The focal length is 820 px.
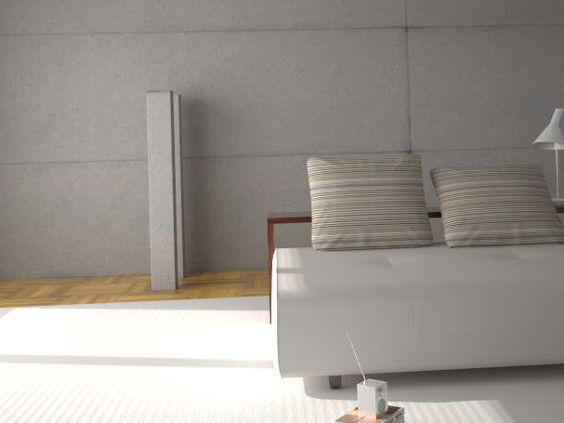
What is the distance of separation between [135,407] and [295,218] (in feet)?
6.41

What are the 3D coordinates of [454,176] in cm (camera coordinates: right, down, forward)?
(118, -24, 553)

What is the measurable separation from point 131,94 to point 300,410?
475 centimetres

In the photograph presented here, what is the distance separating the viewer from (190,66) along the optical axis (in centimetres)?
789

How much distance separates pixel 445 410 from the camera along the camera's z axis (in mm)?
3790

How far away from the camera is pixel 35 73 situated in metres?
7.89

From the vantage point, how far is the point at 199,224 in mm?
8030

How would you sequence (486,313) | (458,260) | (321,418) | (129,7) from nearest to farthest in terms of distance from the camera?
(321,418)
(486,313)
(458,260)
(129,7)

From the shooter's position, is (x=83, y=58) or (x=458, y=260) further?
(x=83, y=58)

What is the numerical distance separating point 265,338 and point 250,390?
1060 mm

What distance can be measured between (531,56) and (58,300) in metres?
4.93

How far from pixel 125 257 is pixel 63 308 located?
154 cm

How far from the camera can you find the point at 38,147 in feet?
26.1

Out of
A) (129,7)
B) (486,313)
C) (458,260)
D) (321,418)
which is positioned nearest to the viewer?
(321,418)

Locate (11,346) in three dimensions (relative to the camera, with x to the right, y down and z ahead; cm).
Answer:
(-169, 83, 540)

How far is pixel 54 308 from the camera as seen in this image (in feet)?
21.5

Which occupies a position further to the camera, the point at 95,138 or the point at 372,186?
the point at 95,138

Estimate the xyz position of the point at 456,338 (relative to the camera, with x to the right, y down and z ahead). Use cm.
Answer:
(86, 62, 408)

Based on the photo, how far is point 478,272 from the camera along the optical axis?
14.1 ft

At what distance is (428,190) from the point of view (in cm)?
802

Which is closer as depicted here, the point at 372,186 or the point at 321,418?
the point at 321,418

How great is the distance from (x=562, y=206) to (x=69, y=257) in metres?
4.65

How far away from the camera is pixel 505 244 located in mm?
5233
